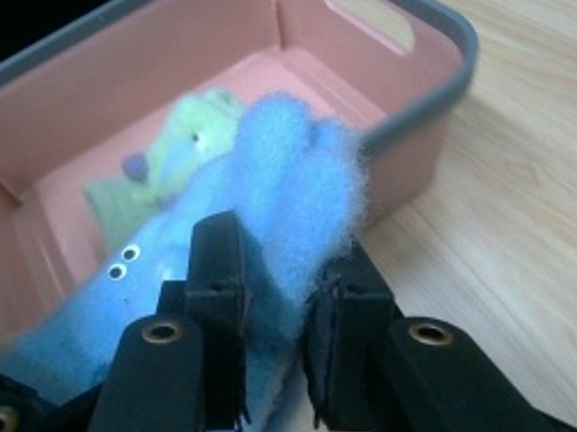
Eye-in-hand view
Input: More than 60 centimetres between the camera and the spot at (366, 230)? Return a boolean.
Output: false
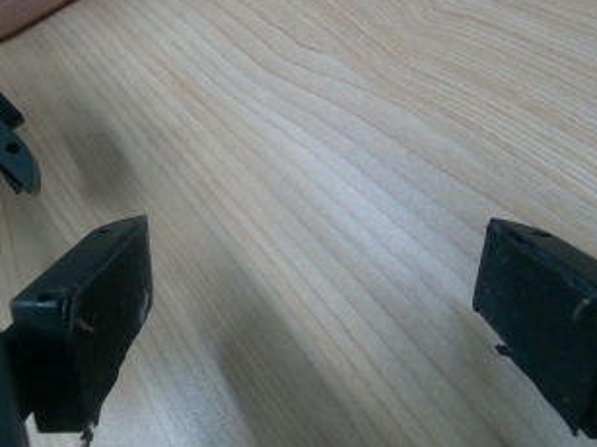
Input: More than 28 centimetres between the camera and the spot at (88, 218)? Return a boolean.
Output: false
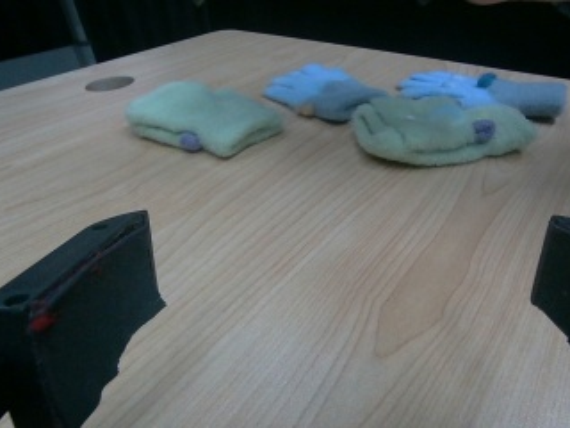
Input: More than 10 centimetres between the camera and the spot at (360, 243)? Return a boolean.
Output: true
